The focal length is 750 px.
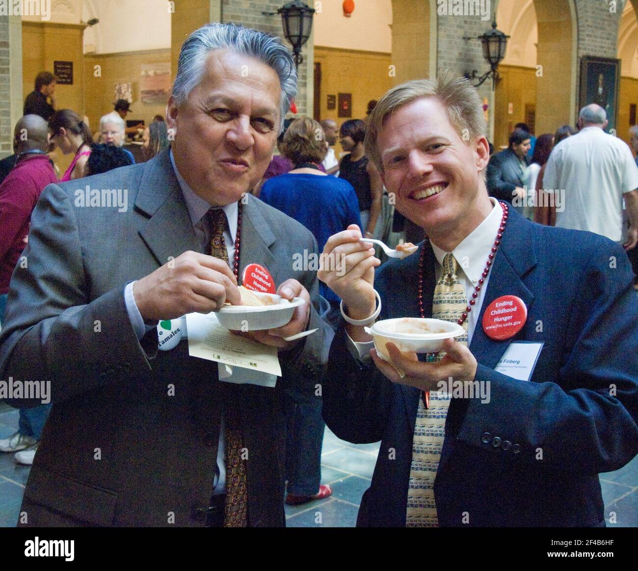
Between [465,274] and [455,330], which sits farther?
[465,274]

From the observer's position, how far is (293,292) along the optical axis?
171 centimetres

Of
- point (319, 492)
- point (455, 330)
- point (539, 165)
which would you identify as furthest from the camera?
point (539, 165)

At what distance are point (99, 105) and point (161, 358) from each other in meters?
16.2

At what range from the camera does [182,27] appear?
33.3 feet

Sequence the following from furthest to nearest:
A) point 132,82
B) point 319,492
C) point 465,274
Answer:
point 132,82 → point 319,492 → point 465,274

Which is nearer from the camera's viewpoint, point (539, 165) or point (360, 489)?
point (360, 489)

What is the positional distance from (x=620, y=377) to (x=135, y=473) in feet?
3.56

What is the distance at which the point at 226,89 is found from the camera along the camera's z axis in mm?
1700

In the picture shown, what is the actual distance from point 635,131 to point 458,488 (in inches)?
340

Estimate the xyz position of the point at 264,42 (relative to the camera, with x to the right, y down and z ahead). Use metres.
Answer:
(-0.13, -0.57, 1.77)

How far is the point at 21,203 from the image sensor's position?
4809mm

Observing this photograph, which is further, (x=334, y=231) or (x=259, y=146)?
(x=334, y=231)

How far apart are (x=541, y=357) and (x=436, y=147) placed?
563 millimetres

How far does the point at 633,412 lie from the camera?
1.68 meters

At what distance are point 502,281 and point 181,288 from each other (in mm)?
783

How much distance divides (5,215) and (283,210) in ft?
5.83

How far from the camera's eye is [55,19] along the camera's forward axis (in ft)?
49.2

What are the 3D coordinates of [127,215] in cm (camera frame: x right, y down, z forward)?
(-44, -16, 175)

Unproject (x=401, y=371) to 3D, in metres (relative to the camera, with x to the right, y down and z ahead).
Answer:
(0.17, 0.18, 1.55)

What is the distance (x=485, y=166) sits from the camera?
199 centimetres

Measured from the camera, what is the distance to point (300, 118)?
505cm

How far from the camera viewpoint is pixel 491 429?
5.32 ft
